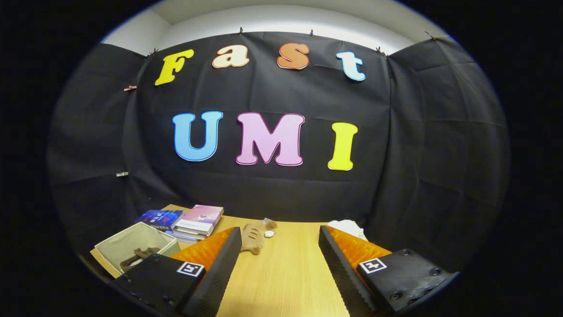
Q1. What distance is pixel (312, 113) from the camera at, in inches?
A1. 33.9

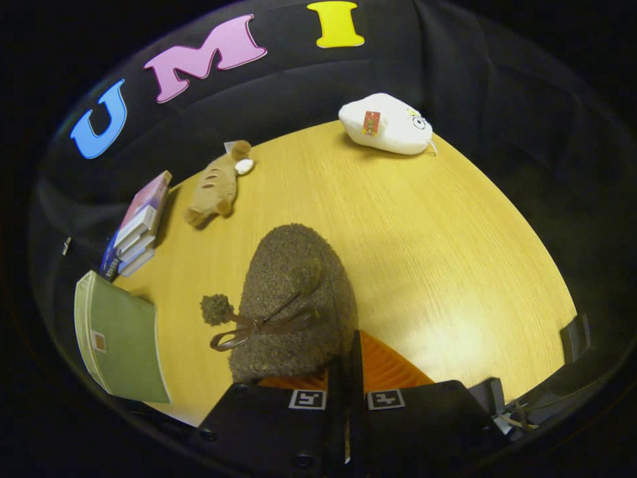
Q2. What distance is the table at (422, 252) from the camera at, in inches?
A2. 9.8

